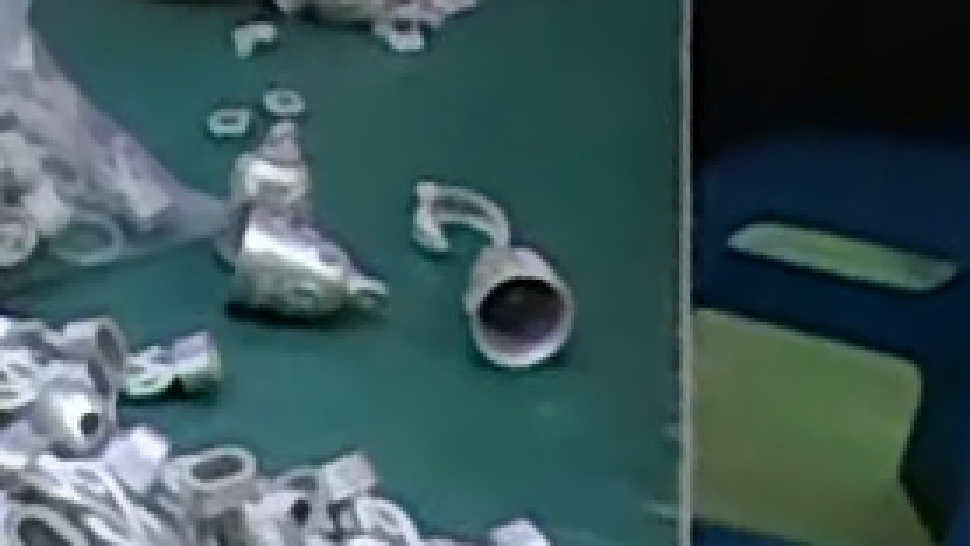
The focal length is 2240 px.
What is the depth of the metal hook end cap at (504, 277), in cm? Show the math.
Edge pixels: (434, 180), (538, 370)
True size ≈ 5.4 cm
Apparent size = √((538 - 434)² + (370 - 180)²) = 217 px
Depth = focal length × true size / apparent size = 2240 × 5.4 / 217 = 55.7 cm
